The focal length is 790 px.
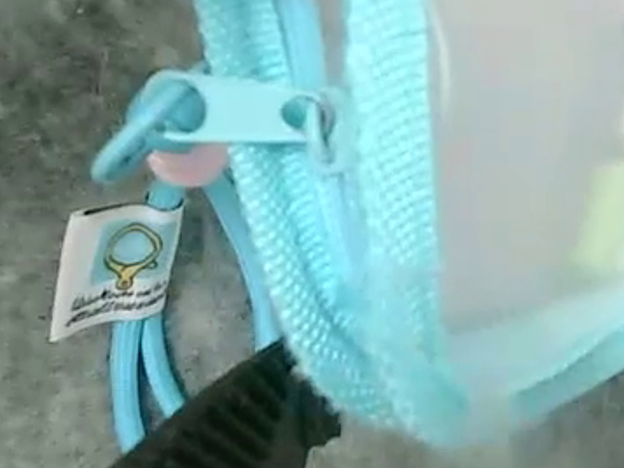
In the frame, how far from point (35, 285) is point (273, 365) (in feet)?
0.29

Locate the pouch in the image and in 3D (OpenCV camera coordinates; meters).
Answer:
(572, 63), at (0.067, -0.044, 0.198)

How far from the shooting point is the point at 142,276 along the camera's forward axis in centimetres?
18.9

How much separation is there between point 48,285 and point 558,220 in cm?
12.3

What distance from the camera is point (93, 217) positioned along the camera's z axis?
18.2 cm

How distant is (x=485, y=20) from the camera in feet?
0.62

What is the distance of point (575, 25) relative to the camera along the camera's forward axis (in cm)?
19.8

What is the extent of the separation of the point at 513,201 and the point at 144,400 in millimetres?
100

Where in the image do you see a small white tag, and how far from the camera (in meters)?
(114, 273), 0.187 meters

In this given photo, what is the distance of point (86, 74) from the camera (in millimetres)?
189

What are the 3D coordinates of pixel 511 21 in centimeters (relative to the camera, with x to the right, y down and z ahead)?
(5.0, -5.3, 19.3)

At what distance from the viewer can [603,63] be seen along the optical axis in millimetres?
201

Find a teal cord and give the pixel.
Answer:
[126, 374]

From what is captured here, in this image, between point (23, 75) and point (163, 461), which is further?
point (23, 75)

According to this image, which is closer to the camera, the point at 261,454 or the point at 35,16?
the point at 261,454

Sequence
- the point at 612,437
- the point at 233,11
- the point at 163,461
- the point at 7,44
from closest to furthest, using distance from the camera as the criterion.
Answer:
the point at 163,461 → the point at 233,11 → the point at 7,44 → the point at 612,437

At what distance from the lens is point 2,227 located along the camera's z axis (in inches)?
7.32

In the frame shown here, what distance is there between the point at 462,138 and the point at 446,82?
0.01 meters

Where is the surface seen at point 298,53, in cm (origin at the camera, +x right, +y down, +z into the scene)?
(-0.2, -2.7, 12.0)

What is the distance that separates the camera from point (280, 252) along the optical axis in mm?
109
